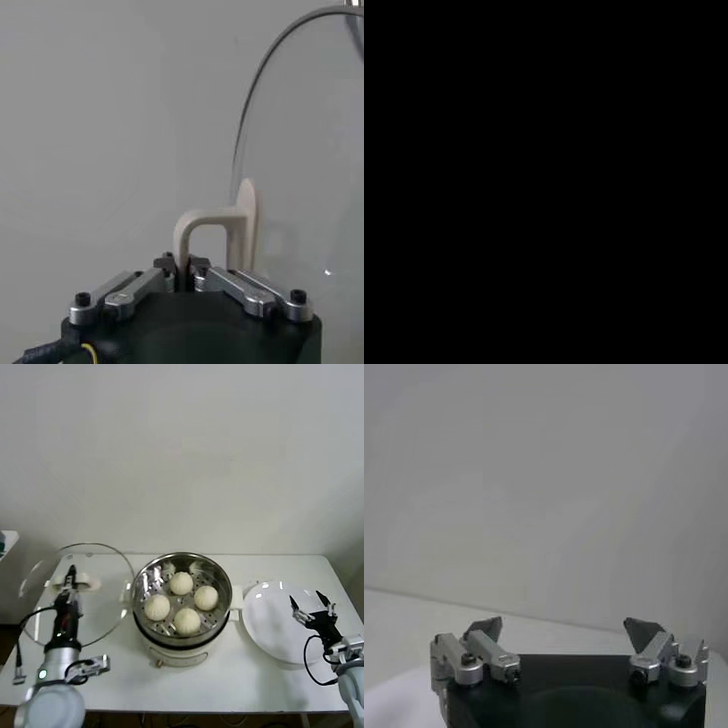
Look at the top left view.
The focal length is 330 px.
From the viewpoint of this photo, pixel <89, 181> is 65.8 cm away.
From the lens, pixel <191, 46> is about 56.7 cm away.
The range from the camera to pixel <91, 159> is 64.5 cm.
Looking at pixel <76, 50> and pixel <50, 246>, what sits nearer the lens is pixel <76, 50>.
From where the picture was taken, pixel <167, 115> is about 60.4 cm away.
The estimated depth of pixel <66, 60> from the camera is 59.8 cm.
